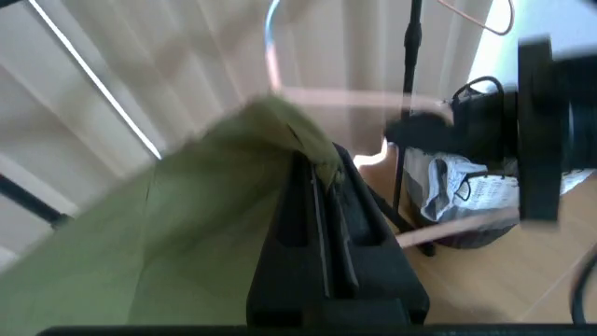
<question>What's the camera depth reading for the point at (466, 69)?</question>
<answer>Depth: 141.8 cm.</answer>
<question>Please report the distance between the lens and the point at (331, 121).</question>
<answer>It's about 107.1 cm away.</answer>
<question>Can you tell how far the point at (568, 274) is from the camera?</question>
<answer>Close to 101.7 cm.</answer>
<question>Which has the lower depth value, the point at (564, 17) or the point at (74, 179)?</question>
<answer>The nearer one is the point at (74, 179).</answer>
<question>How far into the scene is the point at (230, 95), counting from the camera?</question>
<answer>The depth is 78.3 cm.</answer>
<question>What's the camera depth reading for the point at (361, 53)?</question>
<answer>I'd say 95.4 cm.</answer>
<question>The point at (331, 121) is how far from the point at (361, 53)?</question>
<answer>The distance is about 24.3 cm.</answer>
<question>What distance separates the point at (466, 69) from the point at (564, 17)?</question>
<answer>Best guess: 38.3 cm.</answer>
